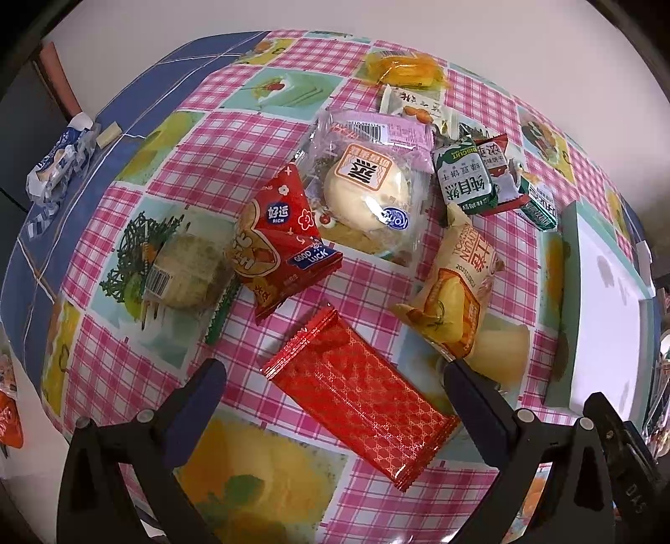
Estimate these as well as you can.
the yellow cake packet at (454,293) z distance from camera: 5 in.
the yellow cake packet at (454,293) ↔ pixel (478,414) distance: 3 in.
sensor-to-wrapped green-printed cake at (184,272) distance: 6 in.
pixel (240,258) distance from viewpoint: 5 in.
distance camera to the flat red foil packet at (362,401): 6 in.
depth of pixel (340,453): 5 in.
